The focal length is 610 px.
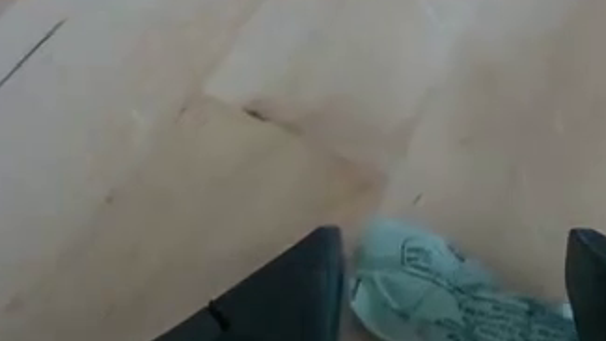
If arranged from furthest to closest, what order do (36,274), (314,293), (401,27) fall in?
(401,27)
(36,274)
(314,293)

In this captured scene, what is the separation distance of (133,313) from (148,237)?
14 mm

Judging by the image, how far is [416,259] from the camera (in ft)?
0.33

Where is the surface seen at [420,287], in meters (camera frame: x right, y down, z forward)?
(0.020, 0.019, 0.100)

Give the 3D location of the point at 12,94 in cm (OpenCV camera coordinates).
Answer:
(-5.5, -1.5, 12.9)

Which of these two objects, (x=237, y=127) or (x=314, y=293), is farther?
(x=237, y=127)

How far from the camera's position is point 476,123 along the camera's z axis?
0.402 feet

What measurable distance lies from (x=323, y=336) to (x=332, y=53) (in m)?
0.06

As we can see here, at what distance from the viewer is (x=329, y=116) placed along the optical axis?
125 millimetres

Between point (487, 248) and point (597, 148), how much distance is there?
0.111 ft

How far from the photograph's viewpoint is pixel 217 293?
0.363 feet

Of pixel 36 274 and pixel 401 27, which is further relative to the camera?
pixel 401 27

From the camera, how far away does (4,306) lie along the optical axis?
0.11 meters

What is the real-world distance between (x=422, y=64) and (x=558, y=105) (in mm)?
31

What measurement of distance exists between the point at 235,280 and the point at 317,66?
4.8 cm

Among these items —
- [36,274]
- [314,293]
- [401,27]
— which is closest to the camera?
[314,293]

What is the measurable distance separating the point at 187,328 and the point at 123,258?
4.5 centimetres

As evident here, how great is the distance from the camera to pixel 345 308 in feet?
0.35

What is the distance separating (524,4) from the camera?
0.444 ft

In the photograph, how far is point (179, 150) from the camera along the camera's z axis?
0.12 meters

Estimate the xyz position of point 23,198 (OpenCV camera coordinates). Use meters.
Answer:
(-0.049, 0.005, 0.120)

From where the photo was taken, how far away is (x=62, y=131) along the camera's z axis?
12.5 cm
